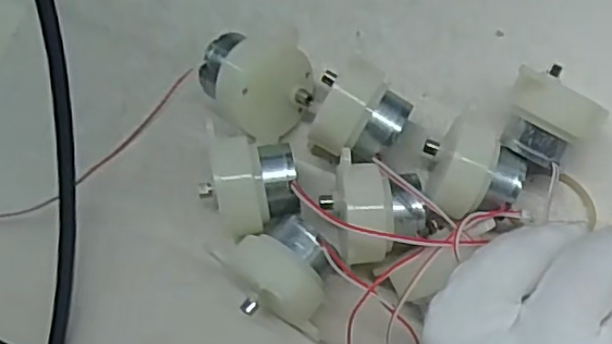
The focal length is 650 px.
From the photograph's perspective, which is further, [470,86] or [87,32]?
[87,32]

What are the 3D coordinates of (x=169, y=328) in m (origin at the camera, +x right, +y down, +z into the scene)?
(-0.046, 0.055, 0.240)

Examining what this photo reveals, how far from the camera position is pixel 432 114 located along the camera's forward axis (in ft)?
0.766

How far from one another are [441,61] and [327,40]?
0.042 meters

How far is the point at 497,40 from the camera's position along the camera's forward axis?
23.5 cm

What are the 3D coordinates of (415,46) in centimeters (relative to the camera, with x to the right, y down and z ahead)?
(4.1, -4.6, 24.1)

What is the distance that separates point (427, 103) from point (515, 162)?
4.6 cm

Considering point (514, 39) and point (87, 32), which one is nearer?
point (514, 39)

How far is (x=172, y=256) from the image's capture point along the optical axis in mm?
243

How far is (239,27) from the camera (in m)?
0.256

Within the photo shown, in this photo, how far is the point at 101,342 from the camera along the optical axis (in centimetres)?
24.4

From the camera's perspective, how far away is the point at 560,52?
0.230 meters

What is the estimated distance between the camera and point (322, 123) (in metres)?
0.211

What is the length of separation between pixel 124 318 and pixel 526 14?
18.0 cm

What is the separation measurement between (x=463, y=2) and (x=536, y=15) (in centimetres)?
2.7

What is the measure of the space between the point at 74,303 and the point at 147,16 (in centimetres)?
10.7

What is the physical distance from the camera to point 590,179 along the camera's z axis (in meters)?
0.213

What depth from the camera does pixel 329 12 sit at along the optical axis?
0.252m

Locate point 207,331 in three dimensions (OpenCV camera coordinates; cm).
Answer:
(-3.3, 5.6, 23.6)

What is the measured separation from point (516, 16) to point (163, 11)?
13.1cm
